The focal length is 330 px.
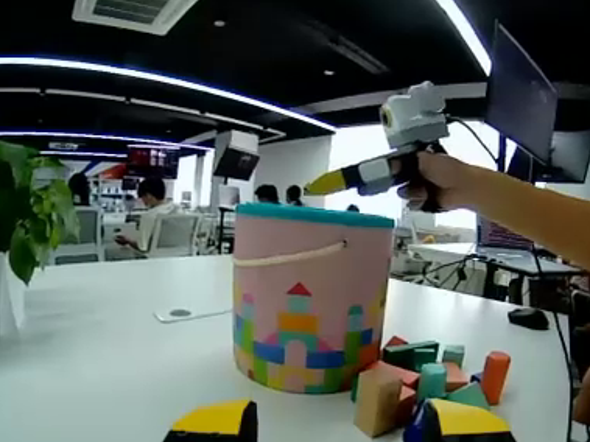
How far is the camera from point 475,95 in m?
3.668

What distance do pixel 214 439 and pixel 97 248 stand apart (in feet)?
9.309

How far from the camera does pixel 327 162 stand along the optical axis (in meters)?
5.928

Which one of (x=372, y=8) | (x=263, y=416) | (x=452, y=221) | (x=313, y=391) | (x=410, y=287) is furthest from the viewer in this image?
(x=452, y=221)

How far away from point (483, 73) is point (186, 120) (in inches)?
214.28

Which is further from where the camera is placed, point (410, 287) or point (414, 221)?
point (414, 221)

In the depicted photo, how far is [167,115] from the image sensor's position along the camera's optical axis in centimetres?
598.3

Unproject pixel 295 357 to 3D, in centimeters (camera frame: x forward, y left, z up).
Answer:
(32.6, 0.2, -14.4)

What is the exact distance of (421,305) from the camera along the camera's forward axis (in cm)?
71.1

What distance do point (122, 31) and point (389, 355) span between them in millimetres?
3878

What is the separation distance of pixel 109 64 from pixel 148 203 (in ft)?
6.779

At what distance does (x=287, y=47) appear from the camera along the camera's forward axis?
3.494 m

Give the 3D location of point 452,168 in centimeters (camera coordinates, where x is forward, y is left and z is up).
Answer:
(34.0, -17.7, 6.4)

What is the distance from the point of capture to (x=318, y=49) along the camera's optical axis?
3.507m

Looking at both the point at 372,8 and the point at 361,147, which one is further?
the point at 361,147

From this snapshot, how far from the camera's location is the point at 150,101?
4.933m

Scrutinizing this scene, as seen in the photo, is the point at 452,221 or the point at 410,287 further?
the point at 452,221

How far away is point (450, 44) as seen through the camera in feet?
9.414

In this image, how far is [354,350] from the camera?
1.092 feet

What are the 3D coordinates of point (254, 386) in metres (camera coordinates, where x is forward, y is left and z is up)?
(0.338, 0.050, -0.187)

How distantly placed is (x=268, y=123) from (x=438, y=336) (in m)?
6.158

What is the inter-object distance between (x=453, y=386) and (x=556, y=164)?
1662 mm

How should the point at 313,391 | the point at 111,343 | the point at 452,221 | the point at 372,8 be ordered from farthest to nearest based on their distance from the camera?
1. the point at 452,221
2. the point at 372,8
3. the point at 111,343
4. the point at 313,391
